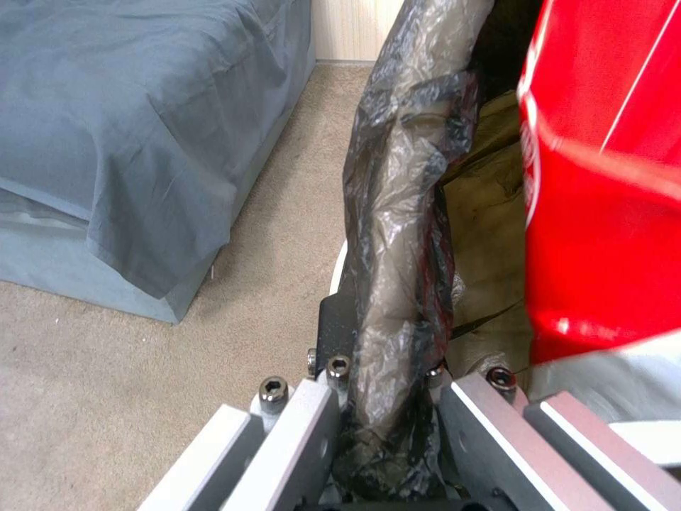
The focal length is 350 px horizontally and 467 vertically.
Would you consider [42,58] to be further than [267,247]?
No

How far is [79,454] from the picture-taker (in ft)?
1.58

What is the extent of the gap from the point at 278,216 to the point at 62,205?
367 millimetres

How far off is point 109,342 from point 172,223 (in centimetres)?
25.7

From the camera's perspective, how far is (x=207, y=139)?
0.49 metres

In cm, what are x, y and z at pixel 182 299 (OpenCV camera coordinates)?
(-26.1, 4.8, 57.4)

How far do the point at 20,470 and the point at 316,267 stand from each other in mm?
468

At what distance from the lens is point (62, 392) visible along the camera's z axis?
52.8cm

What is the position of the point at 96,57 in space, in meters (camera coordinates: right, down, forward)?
(-0.330, -0.207, 0.463)

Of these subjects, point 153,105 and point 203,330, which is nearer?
point 153,105

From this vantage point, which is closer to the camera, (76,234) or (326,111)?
(76,234)

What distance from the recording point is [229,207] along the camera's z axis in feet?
1.66

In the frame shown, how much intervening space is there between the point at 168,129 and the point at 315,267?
0.966ft

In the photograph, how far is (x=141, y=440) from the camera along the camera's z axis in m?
0.49

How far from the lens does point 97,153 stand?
1.215 feet

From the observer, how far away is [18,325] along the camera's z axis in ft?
1.93

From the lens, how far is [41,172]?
15.29 inches

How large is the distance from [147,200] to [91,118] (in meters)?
0.09

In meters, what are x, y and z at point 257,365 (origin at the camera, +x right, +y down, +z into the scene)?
(-0.127, 0.122, 0.539)

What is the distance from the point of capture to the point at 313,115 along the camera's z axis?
0.89 metres

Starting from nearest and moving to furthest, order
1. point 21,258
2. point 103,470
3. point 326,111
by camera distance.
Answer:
point 103,470
point 21,258
point 326,111

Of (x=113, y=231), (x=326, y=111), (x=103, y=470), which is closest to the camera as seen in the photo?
(x=113, y=231)

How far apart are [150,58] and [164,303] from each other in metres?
0.27
